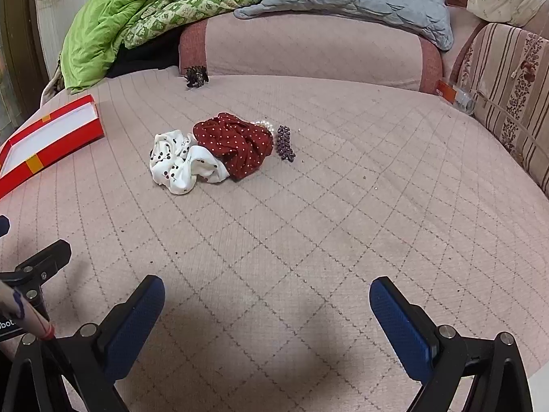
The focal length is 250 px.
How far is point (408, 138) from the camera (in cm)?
35.2
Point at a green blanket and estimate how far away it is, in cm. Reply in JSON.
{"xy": [142, 15], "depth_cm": 53.5}
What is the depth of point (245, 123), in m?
0.269
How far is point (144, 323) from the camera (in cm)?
8.1
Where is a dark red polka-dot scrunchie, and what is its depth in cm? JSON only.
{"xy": [239, 143], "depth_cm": 24.4}
